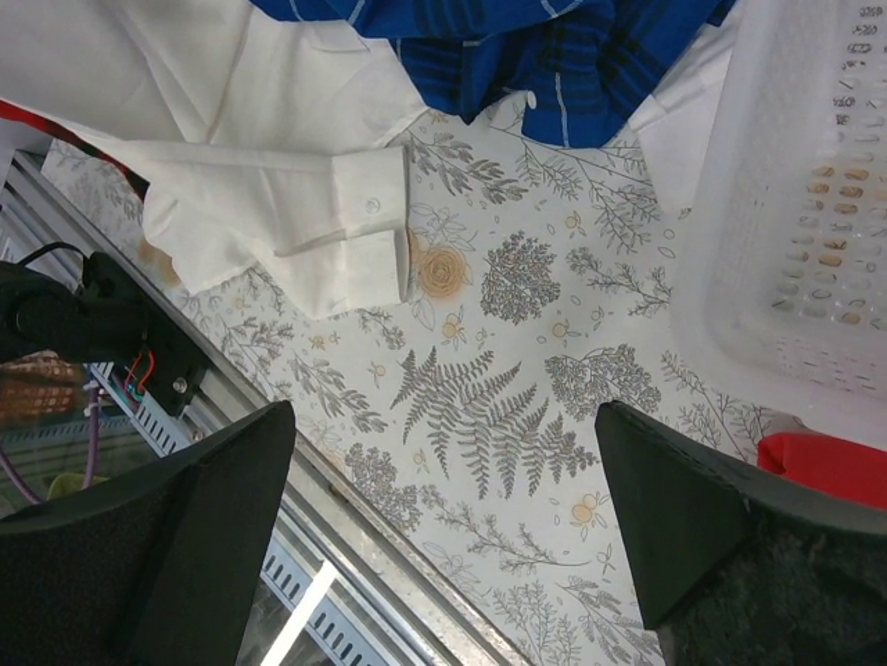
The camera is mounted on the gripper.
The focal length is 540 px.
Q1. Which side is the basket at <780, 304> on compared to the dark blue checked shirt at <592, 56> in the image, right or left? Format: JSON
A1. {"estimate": "right"}

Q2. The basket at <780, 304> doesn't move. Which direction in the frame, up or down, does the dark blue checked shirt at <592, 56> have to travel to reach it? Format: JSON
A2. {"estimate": "down"}

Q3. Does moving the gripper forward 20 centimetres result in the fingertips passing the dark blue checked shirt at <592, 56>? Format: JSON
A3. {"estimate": false}

